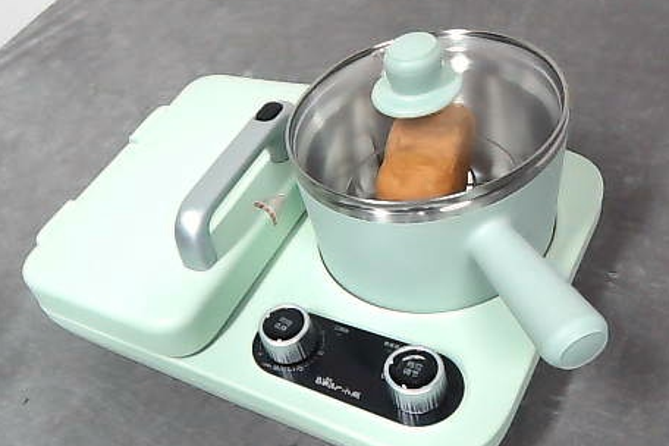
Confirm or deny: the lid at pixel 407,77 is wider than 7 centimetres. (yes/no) Yes.
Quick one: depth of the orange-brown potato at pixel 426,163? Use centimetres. It's roughly 37.4 centimetres from the lens.
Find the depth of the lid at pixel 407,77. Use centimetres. Roughly 35.3 centimetres.
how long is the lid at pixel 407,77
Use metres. It measures roughly 0.155 metres.
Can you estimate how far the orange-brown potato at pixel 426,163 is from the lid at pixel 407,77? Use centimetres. Around 4.9 centimetres, point to point.
